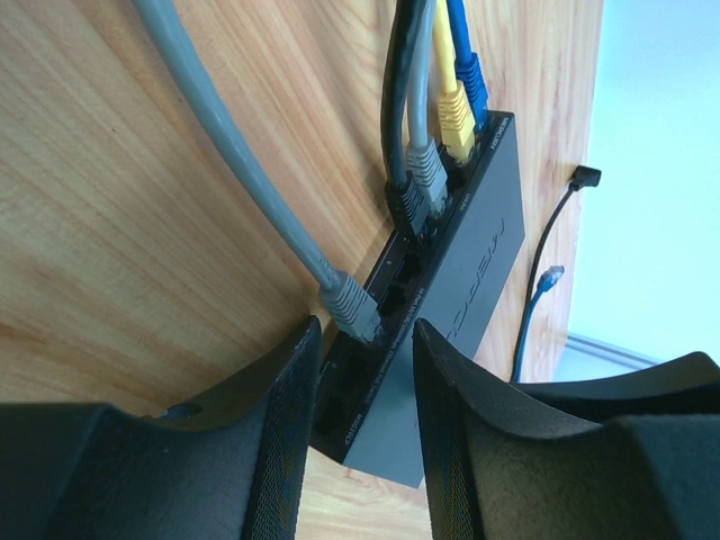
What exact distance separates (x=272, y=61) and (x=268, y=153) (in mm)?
22

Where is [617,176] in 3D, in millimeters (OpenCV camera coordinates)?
(319, -124, 556)

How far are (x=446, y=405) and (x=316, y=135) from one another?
0.273ft

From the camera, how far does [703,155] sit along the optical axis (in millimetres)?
479

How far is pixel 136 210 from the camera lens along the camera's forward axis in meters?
0.09

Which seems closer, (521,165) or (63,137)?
(63,137)

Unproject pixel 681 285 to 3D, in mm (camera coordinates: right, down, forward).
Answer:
(485, 18, 672)

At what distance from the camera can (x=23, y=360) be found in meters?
0.08

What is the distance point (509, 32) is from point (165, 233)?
0.21 m

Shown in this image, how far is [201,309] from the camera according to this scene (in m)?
0.11

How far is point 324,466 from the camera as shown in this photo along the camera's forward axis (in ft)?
0.60

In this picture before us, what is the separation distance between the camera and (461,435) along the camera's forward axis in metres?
0.07

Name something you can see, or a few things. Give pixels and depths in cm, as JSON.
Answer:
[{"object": "grey plug", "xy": [351, 307], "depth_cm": 13.9}, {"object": "switch", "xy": [467, 281], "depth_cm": 19.8}]

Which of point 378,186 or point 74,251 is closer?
point 74,251

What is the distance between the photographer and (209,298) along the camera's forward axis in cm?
11.1

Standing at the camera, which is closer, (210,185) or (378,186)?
(210,185)

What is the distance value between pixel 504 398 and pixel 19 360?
9.0 cm

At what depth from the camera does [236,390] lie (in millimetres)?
87
